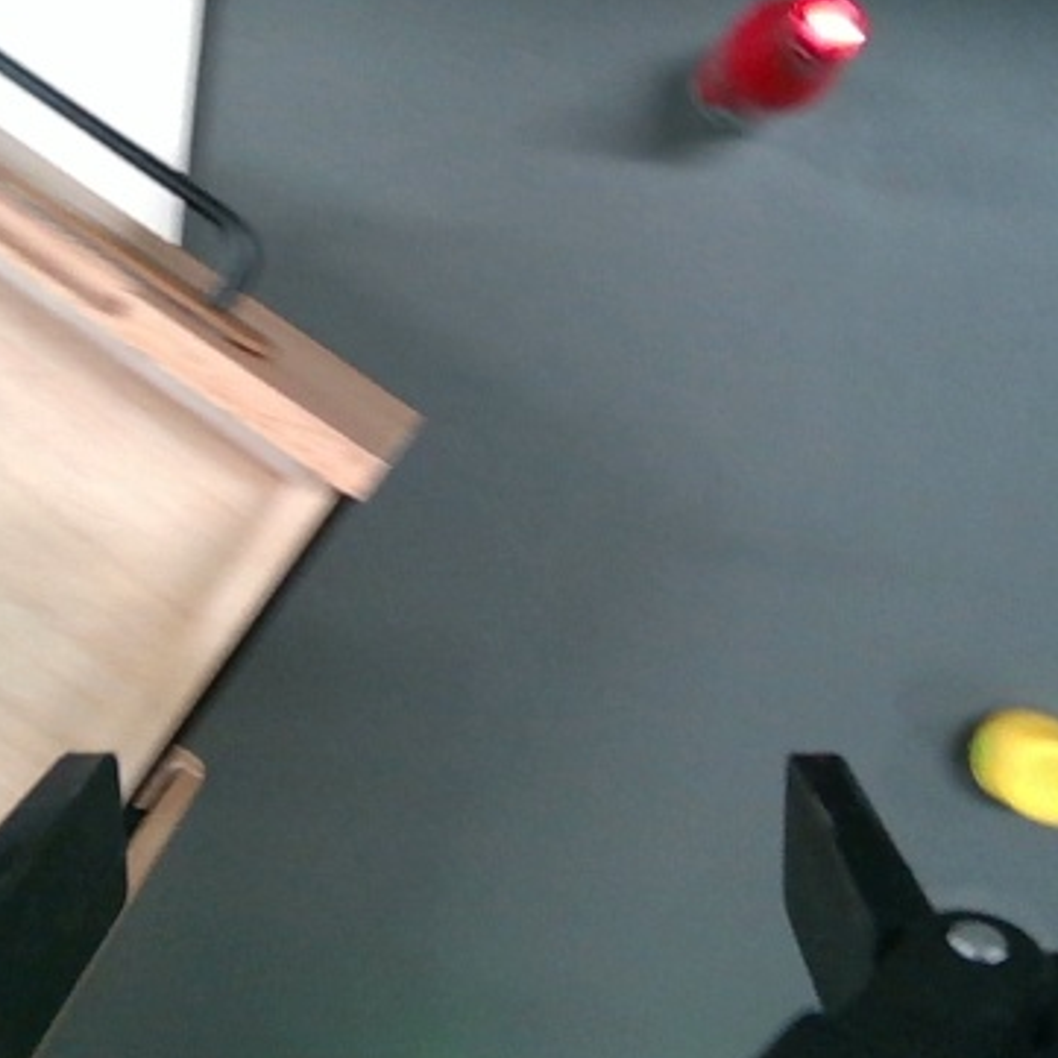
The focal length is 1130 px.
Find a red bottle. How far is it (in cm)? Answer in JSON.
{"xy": [781, 57], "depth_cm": 48.4}
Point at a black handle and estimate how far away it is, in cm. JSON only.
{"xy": [241, 262], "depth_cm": 38.3}
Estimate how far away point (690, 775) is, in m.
0.683
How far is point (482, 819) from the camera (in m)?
0.686
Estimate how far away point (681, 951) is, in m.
0.698
